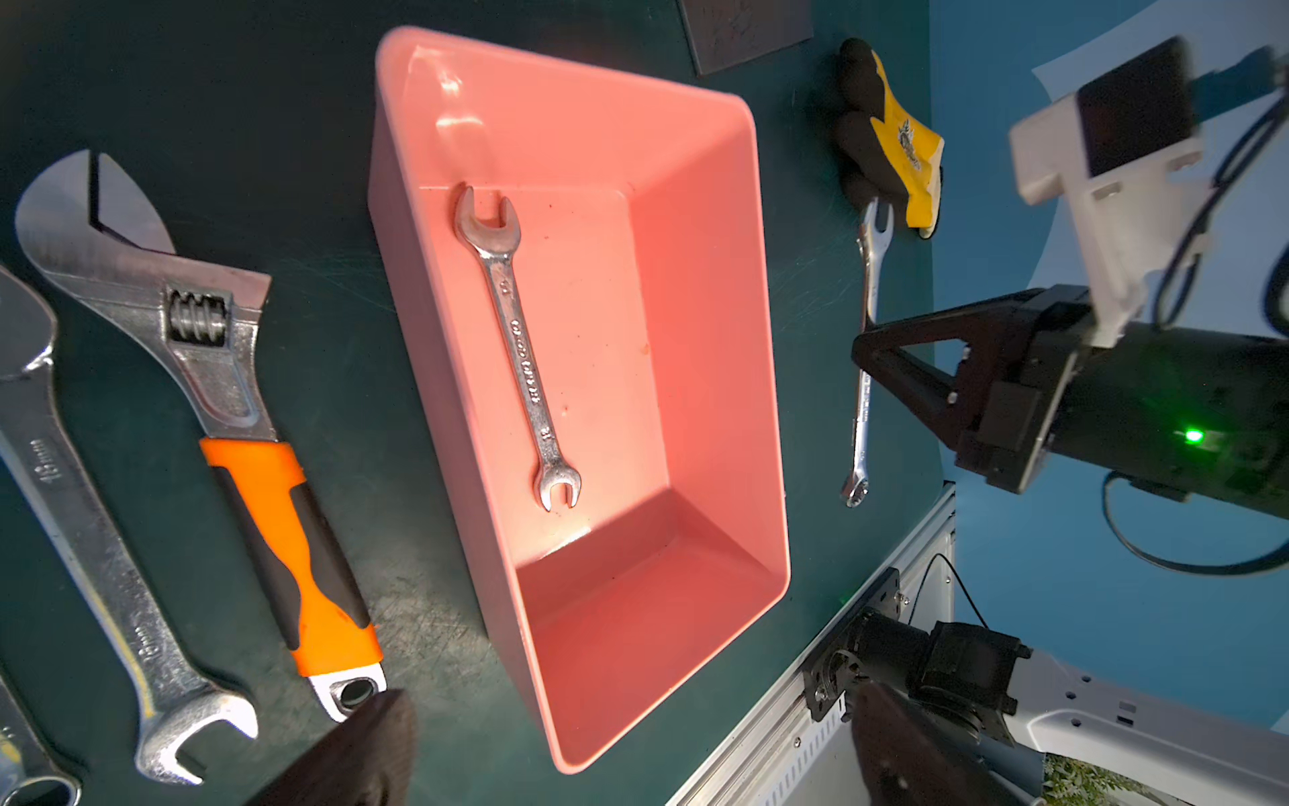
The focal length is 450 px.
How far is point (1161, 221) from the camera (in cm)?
16.0
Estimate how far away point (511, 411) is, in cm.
23.0
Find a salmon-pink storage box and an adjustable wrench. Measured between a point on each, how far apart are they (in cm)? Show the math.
Salmon-pink storage box: pixel (619, 586), depth: about 27.8 cm
Adjustable wrench: pixel (185, 306), depth: about 14.7 cm
Offset in the image plane: about 18.9 cm
Depth offset = 27.8 - 14.7 = 13.1 cm
Straight-line distance = sqrt(offset in the image plane^2 + depth offset^2) = sqrt(18.9^2 + 13.1^2) = 23.0 cm
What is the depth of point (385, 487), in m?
0.198
